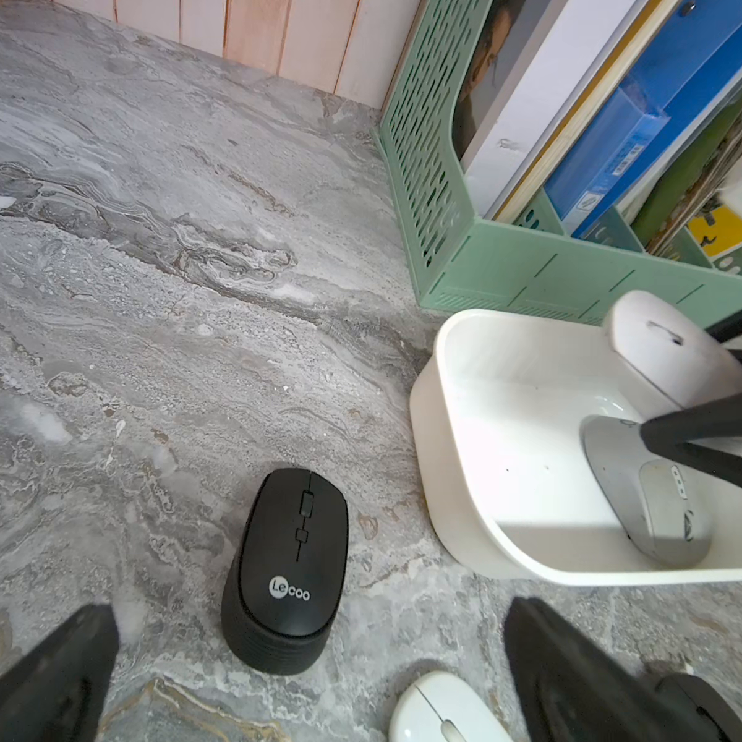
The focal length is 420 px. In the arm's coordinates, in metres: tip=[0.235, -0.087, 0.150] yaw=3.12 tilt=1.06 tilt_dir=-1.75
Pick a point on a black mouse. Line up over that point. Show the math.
Black mouse: at (281, 593)
Spot straight below the gripper: (244, 640)
Gap right in the image ≈ 0.015 m
Gap up in the image ≈ 0.017 m
Image right, in the arm's axes = (cos(yaw), sin(yaw)) = (cos(3.12), sin(3.12)) = (-1.000, 0.022)
Image up, in the arm's axes = (-sin(yaw), cos(yaw)) = (-0.022, -1.000)
Move = gap right · image right + gap up · image up = 0.015 · (-1.000, 0.022) + 0.017 · (-0.022, -1.000) = (-0.015, -0.017) m
New position = tip + move = (0.235, -0.087) + (-0.015, -0.017) = (0.220, -0.104) m
Length of the move = √((-0.015)² + (-0.017)²) = 0.023 m
Lined up already (within 0.02 m)? 0.023 ≥ 0.02, so no
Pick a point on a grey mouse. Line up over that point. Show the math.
Grey mouse: at (656, 496)
Spot straight below the gripper: (244, 640)
Gap right in the image ≈ 0.271 m
Gap up in the image ≈ 0.079 m
Image right, in the arm's axes = (cos(yaw), sin(yaw)) = (cos(3.12), sin(3.12)) = (-1.000, 0.022)
Image up, in the arm's axes = (-sin(yaw), cos(yaw)) = (-0.022, -1.000)
Move = gap right · image right + gap up · image up = 0.271 · (-1.000, 0.022) + 0.079 · (-0.022, -1.000) = (-0.273, -0.073) m
New position = tip + move = (0.235, -0.087) + (-0.273, -0.073) = (-0.038, -0.160) m
Length of the move = √((-0.273)² + (-0.073)²) = 0.283 m
Lined up already (within 0.02 m)? 0.283 ≥ 0.02, so no
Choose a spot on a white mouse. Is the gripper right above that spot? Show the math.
White mouse: at (442, 712)
Spot straight below the gripper: (244, 640)
Gap right in the image ≈ 0.099 m
Gap up in the image ≈ -0.028 m
Image right, in the arm's axes = (cos(yaw), sin(yaw)) = (cos(3.12), sin(3.12)) = (-1.000, 0.022)
Image up, in the arm's axes = (-sin(yaw), cos(yaw)) = (-0.022, -1.000)
Move = gap right · image right + gap up · image up = 0.099 · (-1.000, 0.022) + (-0.028) · (-0.022, -1.000) = (-0.098, 0.030) m
New position = tip + move = (0.235, -0.087) + (-0.098, 0.030) = (0.137, -0.057) m
Length of the move = √((-0.098)² + 0.030²) = 0.102 m
Lined up (within 0.02 m)? 0.102 ≥ 0.02, so no
